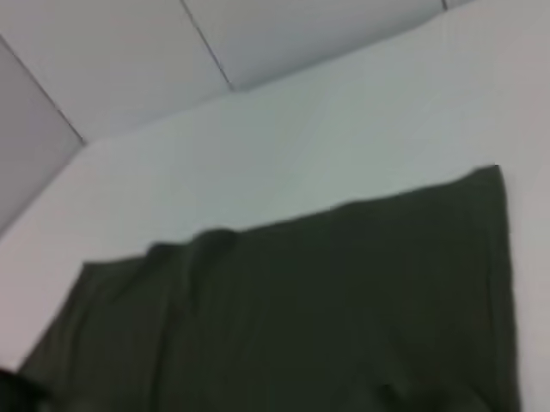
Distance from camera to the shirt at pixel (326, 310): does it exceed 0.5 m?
No
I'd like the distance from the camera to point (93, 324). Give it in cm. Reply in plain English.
The camera sees point (93, 324) at a depth of 56.6 cm.
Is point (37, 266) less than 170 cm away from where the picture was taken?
Yes
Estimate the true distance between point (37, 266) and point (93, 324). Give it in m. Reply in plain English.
The vector from point (37, 266) to point (93, 324) has a length of 0.261 m.
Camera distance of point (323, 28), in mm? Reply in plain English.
Point (323, 28) is at a depth of 866 mm.
